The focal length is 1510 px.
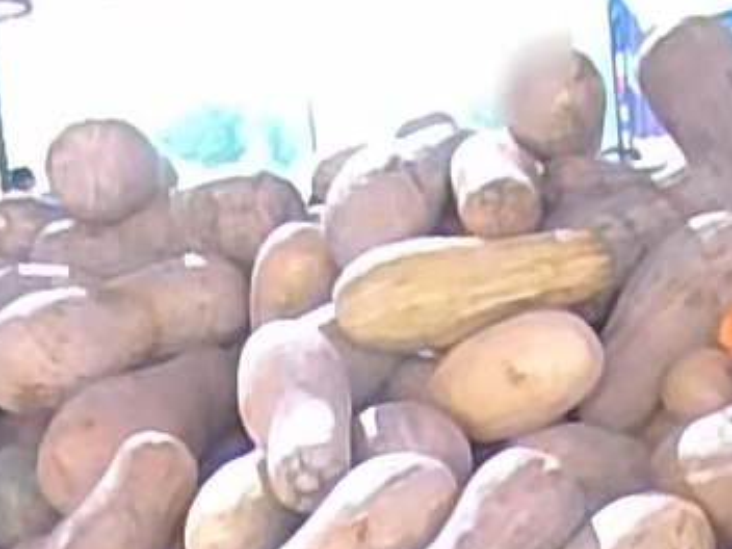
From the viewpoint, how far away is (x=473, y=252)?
188.7 centimetres

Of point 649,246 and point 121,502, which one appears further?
point 649,246

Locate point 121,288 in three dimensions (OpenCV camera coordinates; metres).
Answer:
(-0.335, 0.020, 2.114)

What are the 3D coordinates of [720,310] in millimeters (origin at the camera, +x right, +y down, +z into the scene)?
(470, 47, 1978)

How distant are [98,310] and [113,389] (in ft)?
0.360

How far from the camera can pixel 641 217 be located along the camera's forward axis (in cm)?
213.9

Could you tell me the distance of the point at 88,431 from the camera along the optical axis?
1919 millimetres

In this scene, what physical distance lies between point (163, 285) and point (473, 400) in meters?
0.527

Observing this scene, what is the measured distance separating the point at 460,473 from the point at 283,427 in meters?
0.289

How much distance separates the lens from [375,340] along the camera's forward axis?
1932 millimetres

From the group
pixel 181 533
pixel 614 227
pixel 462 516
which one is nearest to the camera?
pixel 462 516

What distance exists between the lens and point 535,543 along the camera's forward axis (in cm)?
156.2

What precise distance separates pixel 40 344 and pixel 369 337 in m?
0.428

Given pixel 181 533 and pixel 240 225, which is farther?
pixel 240 225

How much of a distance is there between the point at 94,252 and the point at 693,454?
1.026 meters

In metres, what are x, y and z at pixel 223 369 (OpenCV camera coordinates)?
(-0.195, 0.130, 2.094)

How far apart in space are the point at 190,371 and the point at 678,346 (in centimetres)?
66.2

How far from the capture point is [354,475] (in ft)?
5.329

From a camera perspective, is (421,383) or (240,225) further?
(240,225)

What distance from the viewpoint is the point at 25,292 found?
6.808 ft

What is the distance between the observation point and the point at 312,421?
5.888ft

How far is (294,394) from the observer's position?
1813mm

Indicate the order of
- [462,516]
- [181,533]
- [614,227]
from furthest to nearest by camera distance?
[614,227], [181,533], [462,516]
